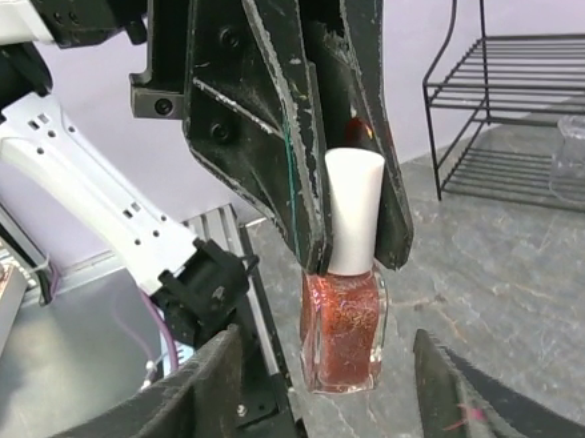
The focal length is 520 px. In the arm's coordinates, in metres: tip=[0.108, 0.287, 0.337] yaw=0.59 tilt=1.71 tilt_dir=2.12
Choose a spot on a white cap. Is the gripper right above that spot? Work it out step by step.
White cap: at (355, 169)
Where the gripper would land: (329, 344)
Error right in the image ≈ 0.018 m
Error up in the image ≈ 0.012 m
Image right, in the arm's axes = (cos(yaw), sin(yaw)) = (cos(0.59), sin(0.59)) = (0.831, 0.556)
Image up, in the arm's axes = (-sin(yaw), cos(yaw)) = (-0.556, 0.831)
Move = error right × image right + error up × image up = 0.018 × (0.831, 0.556) + 0.012 × (-0.556, 0.831) = (0.008, 0.020) m
Target = tip + move = (0.108, 0.287) + (0.008, 0.020) = (0.116, 0.307) m
Length of the move = √(0.008² + 0.020²) = 0.022 m
Lined up (within 0.02 m)? 0.022 ≥ 0.02, so no
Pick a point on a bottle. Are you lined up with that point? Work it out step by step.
Bottle: at (343, 313)
Where the gripper would land: (329, 344)
Error right in the image ≈ 0.008 m
Error up in the image ≈ -0.009 m, ignoring height (the point only appears above the landing spot because of the viewpoint)
Image right, in the arm's axes = (cos(yaw), sin(yaw)) = (cos(0.59), sin(0.59)) = (0.831, 0.556)
Image up, in the arm's axes = (-sin(yaw), cos(yaw)) = (-0.556, 0.831)
Move = error right × image right + error up × image up = 0.008 × (0.831, 0.556) + (-0.009) × (-0.556, 0.831) = (0.012, -0.003) m
Target = tip + move = (0.108, 0.287) + (0.012, -0.003) = (0.120, 0.284) m
Length of the move = √(0.012² + (-0.003)²) = 0.012 m
Lined up (within 0.02 m)? 0.012 < 0.02, so yes
